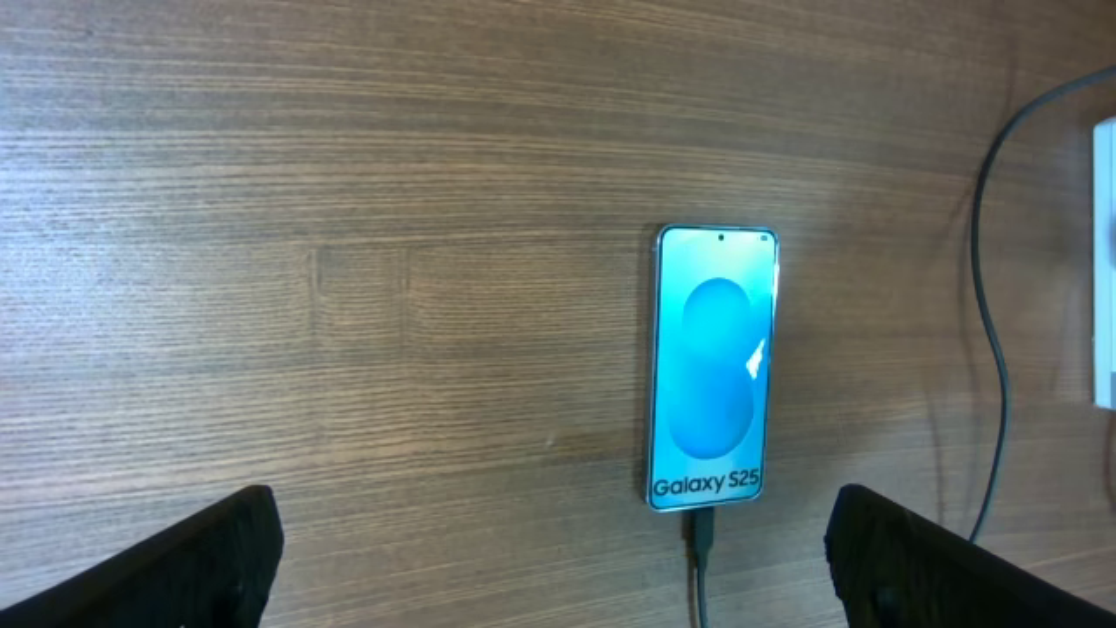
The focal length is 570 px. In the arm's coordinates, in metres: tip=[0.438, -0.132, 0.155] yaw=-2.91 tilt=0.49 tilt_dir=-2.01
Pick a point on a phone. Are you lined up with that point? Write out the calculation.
Phone: at (715, 260)
Spot straight below the gripper: (438, 361)
Gap right in the image ≈ 0.138 m
Gap up in the image ≈ 0.048 m
Image right, in the arm's axes = (cos(yaw), sin(yaw)) = (cos(-2.91), sin(-2.91)) = (-0.973, -0.230)
Image up, in the arm's axes = (-sin(yaw), cos(yaw)) = (0.230, -0.973)
Move = gap right * image right + gap up * image up = 0.138 * (-0.973, -0.230) + 0.048 * (0.230, -0.973) = (-0.123, -0.078) m
New position = tip + move = (0.438, -0.132) + (-0.123, -0.078) = (0.315, -0.210) m
Distance to move = sqrt((-0.123)^2 + (-0.078)^2) = 0.146 m
Lined up (within 0.02 m)? 0.146 >= 0.02, so no
